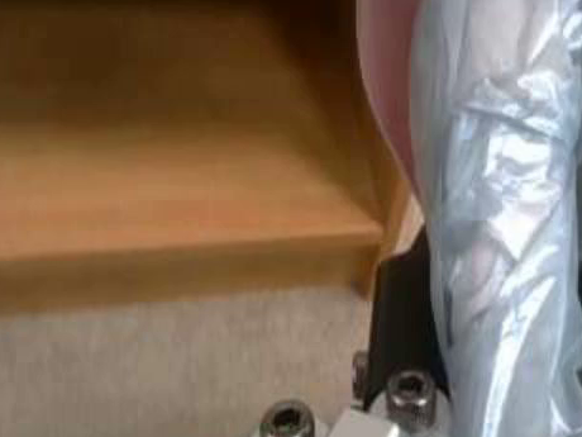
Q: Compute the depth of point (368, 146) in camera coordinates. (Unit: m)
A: 0.484m.
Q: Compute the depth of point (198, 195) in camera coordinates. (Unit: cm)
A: It's roughly 45.1cm from the lens.
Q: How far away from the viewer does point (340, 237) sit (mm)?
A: Roughly 450mm.
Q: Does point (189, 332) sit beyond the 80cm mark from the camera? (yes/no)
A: no
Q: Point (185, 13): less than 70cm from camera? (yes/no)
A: yes
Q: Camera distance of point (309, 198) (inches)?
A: Approximately 18.1in.
